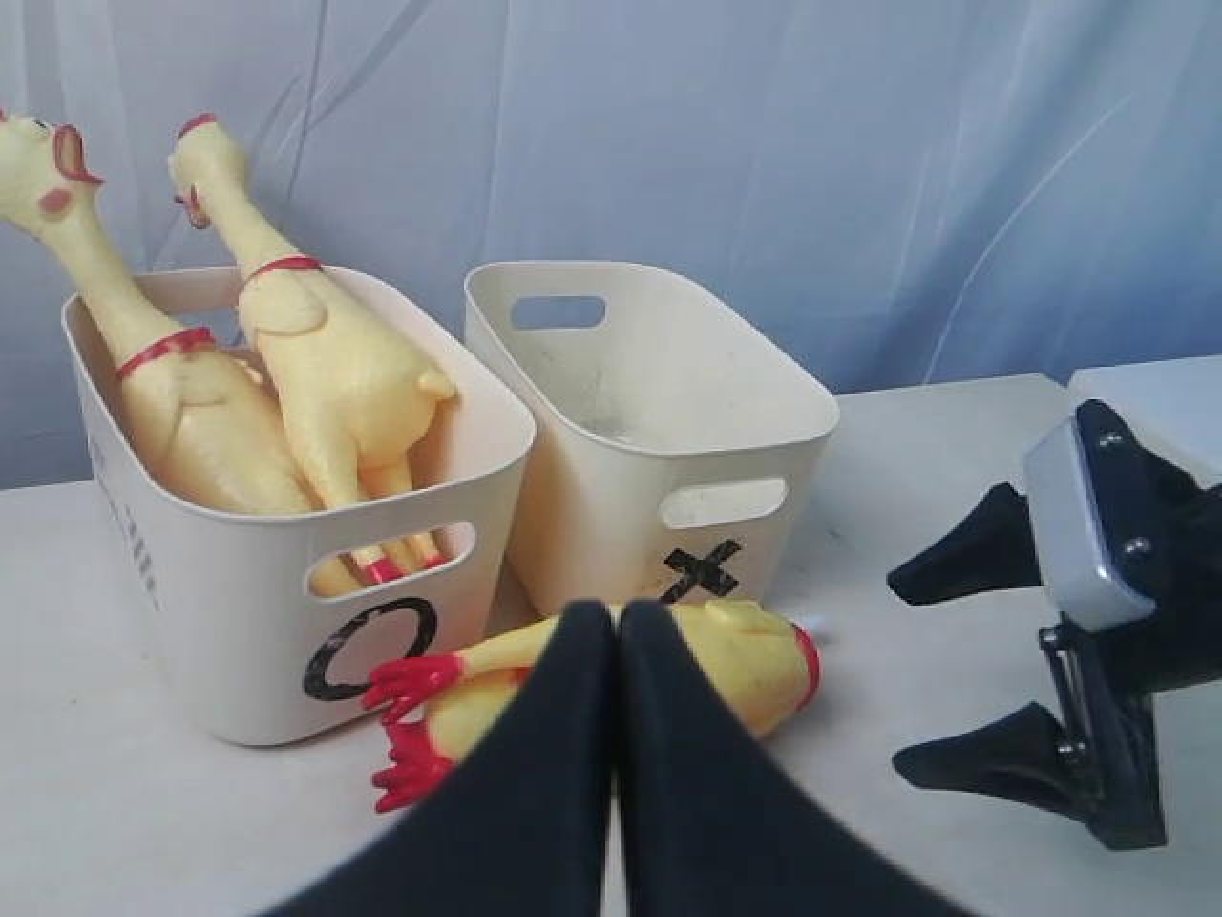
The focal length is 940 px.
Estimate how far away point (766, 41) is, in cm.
79.7
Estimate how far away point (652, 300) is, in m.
0.692
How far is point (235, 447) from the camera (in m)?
0.474
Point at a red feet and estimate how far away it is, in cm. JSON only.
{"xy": [405, 682], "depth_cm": 42.6}
